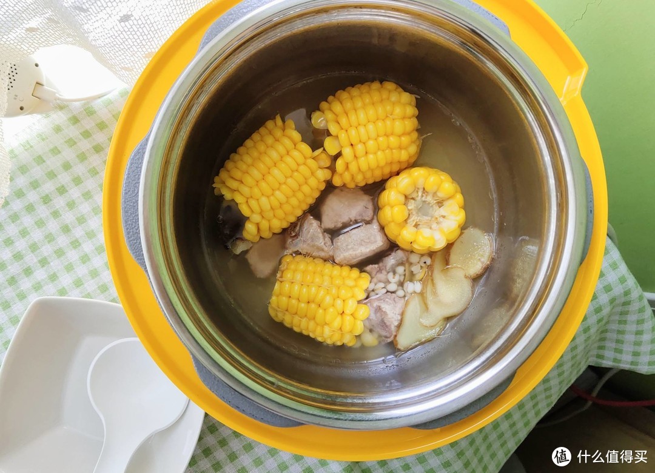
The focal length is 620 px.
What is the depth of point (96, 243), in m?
0.365
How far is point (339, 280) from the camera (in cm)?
34.8
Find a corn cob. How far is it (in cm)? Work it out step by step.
Location: (272, 178)
Opposite edges: (244, 237), (299, 133)
Apparent size = √((299 - 244)² + (237 - 133)²) = 118 px
Physical size ≈ 6.4 cm
Distance from the camera = focal length × physical size / apparent size = 620 × 6.4 / 118 = 33.6 cm
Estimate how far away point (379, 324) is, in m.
0.358
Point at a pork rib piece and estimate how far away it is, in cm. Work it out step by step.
Location: (345, 209)
Opposite edges: (321, 215), (372, 201)
Apparent size = √((372 - 321)² + (215 - 201)²) = 53 px
Physical size ≈ 3.2 cm
Distance from the camera = focal length × physical size / apparent size = 620 × 3.2 / 53 = 37.4 cm
